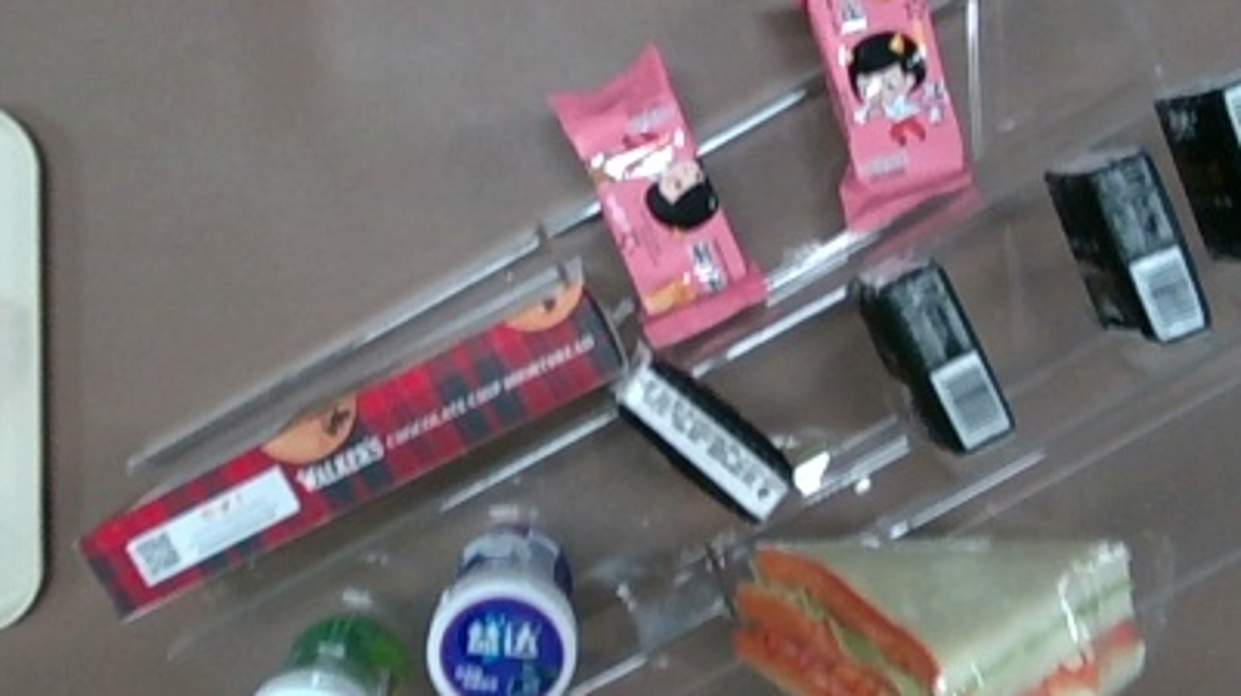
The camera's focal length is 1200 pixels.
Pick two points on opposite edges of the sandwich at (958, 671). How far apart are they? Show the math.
True size ≈ 13.7 cm
Opposite edges: (762, 671), (1137, 671)
Size in pixels = 1137 - 762 = 375 px
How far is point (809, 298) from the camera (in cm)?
58.4
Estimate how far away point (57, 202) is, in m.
0.590
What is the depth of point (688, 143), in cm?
51.8
